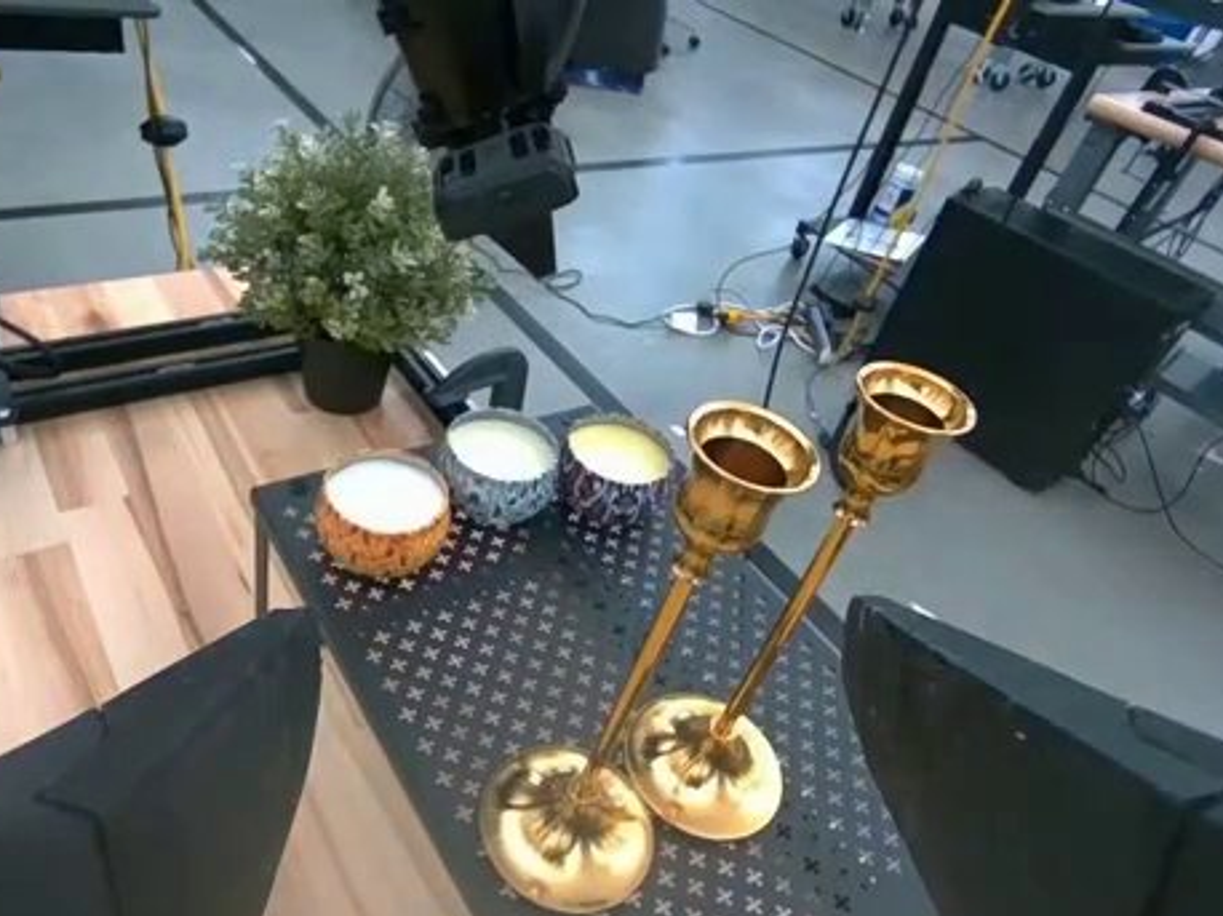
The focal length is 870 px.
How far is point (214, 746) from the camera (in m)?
0.07
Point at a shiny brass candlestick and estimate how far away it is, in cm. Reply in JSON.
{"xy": [564, 823], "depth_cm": 31.9}
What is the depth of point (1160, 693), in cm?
180.6
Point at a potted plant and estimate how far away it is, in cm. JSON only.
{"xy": [345, 263], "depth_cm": 57.9}
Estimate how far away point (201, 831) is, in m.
0.07
